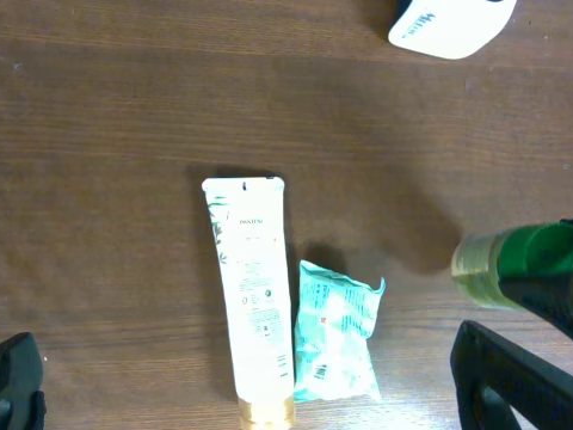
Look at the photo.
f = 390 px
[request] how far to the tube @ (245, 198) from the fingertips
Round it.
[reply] around 0.25 metres
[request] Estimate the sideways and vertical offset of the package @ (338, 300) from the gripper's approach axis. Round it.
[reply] 0.09 metres right and 0.14 metres down
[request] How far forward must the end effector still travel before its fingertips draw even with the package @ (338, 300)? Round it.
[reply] around 0.19 metres
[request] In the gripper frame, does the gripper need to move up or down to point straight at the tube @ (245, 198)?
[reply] down
